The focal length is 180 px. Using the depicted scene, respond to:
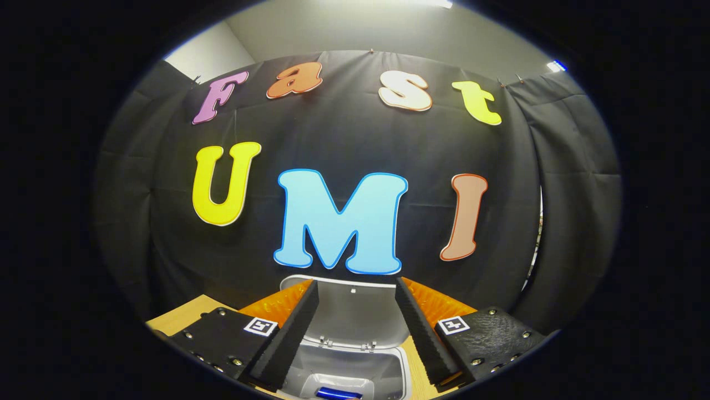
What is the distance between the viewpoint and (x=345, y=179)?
0.438 meters

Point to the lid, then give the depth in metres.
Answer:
(350,311), 0.190 metres

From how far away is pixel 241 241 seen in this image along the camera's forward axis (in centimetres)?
44.5

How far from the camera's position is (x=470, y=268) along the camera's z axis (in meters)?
0.478

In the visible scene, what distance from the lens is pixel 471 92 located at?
444 mm

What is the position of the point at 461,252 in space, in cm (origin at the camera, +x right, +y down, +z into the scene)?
(32.6, 16.8, 46.6)

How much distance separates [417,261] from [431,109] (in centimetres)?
52.9

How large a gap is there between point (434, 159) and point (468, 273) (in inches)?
17.64

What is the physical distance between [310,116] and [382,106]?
21.6 cm

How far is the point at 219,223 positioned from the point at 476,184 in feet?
2.639

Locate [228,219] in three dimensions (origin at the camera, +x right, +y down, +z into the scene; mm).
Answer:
(-387, 48, 430)

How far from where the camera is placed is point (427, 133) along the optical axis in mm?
448

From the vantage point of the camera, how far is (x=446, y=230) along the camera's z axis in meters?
0.450

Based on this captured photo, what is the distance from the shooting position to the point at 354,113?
450 mm

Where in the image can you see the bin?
(404,372)

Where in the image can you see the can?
[336, 394]

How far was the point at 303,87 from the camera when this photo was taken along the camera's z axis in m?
0.458
